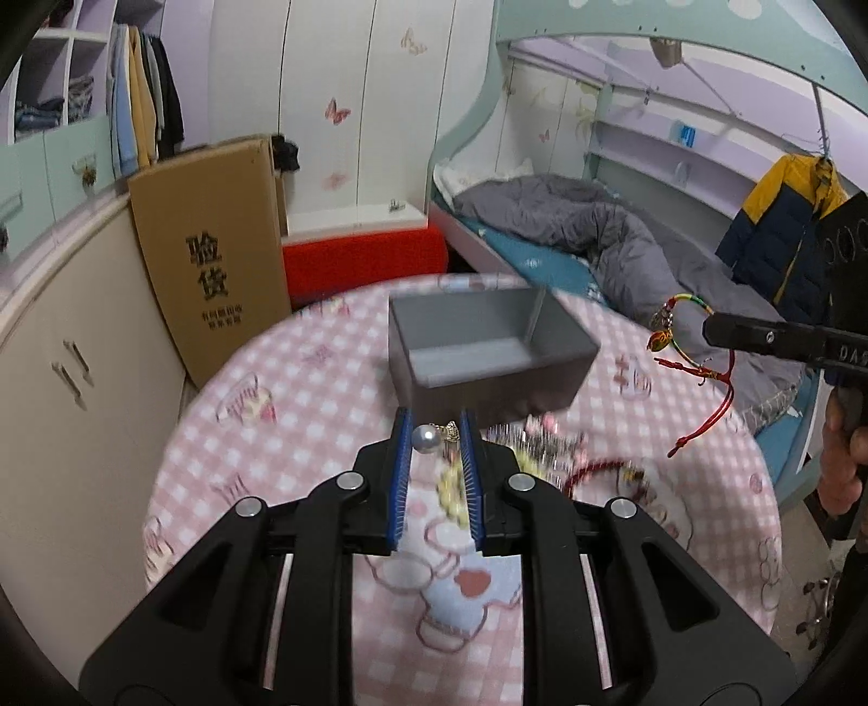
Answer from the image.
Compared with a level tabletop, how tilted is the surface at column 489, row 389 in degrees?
90
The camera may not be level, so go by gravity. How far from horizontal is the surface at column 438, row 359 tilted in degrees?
2
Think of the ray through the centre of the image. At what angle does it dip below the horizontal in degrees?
42
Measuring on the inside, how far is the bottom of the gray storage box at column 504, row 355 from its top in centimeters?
6
